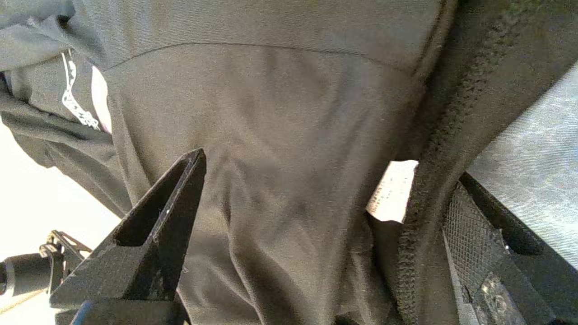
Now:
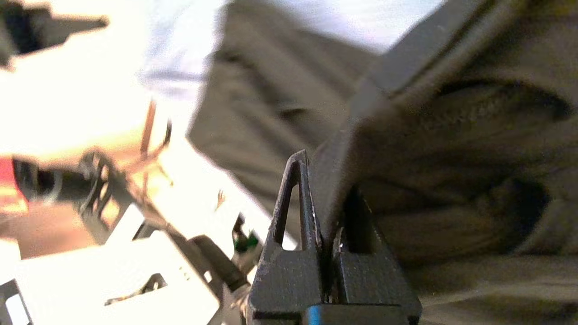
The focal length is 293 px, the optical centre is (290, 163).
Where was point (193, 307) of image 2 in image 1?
out of view
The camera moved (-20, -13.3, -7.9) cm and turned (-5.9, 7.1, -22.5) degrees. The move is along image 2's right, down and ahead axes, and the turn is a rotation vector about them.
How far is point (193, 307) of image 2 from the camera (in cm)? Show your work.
Same point in image 1: out of view, so can't triangulate
Estimated depth ≈ 49.0 cm
